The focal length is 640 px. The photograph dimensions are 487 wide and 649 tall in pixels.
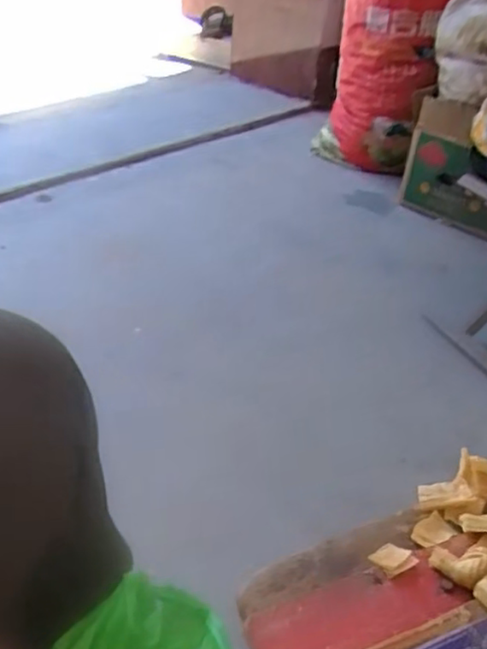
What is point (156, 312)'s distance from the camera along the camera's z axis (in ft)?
4.127

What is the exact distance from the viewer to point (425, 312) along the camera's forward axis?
129.0 cm

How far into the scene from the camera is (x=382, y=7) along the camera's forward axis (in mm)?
1709

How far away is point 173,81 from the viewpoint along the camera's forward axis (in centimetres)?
266.2

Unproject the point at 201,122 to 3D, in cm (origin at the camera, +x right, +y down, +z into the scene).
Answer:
(-14.0, -65.0, 214.5)

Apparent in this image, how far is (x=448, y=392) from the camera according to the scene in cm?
113.2

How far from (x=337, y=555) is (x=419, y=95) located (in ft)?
4.979

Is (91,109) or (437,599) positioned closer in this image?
(437,599)

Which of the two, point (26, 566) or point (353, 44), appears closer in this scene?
point (26, 566)

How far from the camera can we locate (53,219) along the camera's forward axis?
1587 millimetres

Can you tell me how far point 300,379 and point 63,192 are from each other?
2.940 feet

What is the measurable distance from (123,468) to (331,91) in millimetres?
1605

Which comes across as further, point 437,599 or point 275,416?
point 275,416

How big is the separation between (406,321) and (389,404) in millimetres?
205

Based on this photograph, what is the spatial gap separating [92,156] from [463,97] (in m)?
0.963

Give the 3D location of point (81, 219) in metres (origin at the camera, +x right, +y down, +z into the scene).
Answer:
(-0.401, -0.258, 1.590)

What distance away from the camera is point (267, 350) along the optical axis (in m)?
1.177

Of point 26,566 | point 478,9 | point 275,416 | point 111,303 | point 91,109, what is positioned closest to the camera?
point 26,566

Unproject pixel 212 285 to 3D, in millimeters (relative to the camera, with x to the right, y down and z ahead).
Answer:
(-65, -79, 1329)

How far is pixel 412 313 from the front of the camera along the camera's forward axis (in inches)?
50.38

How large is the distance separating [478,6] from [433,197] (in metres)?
0.420

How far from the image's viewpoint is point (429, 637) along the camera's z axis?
0.261 metres

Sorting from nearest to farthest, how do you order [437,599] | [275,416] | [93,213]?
[437,599] → [275,416] → [93,213]
